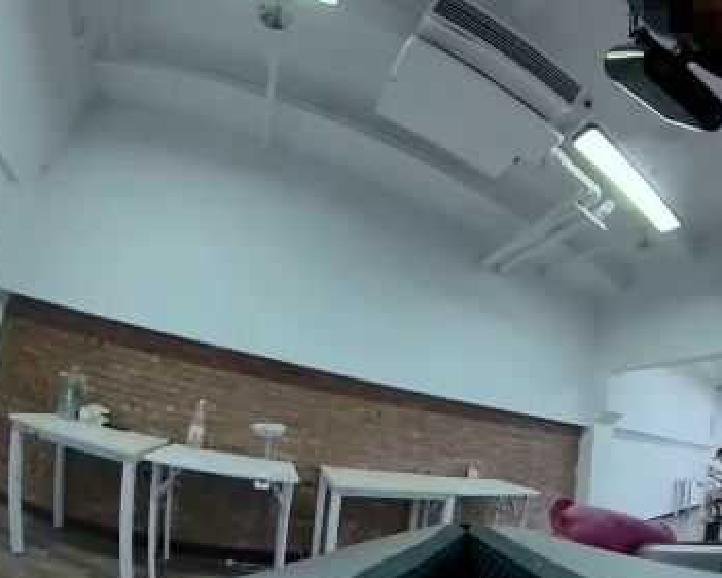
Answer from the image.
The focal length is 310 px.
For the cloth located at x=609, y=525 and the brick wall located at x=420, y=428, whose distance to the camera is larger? The brick wall
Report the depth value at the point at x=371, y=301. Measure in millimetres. 2500 millimetres
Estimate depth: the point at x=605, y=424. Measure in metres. 2.62 metres
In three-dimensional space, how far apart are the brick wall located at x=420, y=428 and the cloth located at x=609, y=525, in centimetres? 248 centimetres
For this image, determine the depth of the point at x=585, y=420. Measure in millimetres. 2635 millimetres
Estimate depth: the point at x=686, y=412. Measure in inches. 128 inches
